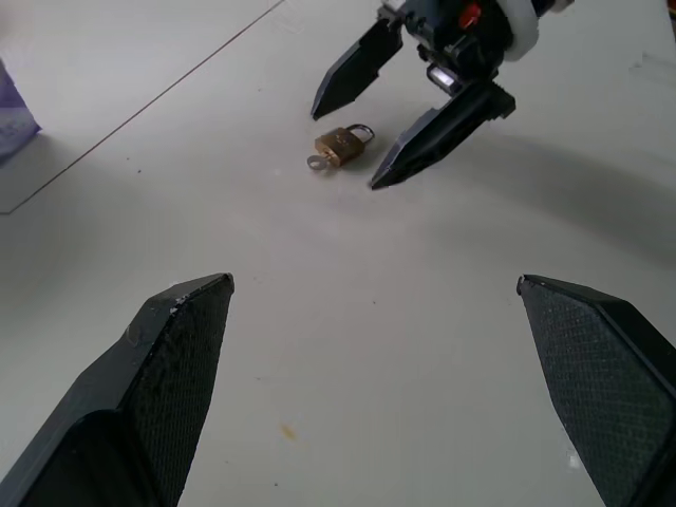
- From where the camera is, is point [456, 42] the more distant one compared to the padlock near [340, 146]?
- No.
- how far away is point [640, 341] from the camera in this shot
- 0.066 m.
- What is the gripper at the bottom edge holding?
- Nothing
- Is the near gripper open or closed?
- The near gripper is open.
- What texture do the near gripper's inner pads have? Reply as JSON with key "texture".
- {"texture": "fine grid-like mesh"}
